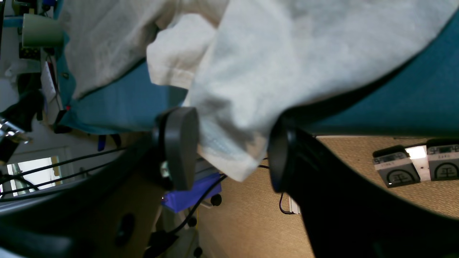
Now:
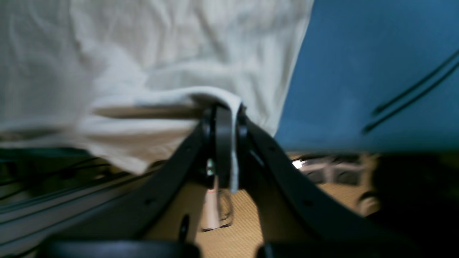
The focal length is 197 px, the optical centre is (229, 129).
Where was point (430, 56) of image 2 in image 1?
out of view
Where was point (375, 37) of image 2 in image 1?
out of view
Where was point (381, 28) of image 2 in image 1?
out of view
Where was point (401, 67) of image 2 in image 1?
out of view
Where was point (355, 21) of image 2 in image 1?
out of view
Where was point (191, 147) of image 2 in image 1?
on the gripper
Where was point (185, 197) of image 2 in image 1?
on the gripper
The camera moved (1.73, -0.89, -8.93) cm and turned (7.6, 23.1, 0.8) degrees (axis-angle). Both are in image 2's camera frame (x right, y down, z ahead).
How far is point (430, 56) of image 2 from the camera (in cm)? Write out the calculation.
Match in image 1: out of view, so can't triangulate
Depth: about 14.9 cm
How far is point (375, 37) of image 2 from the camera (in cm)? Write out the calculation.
Match in image 1: out of view, so can't triangulate
Depth: about 15.9 cm
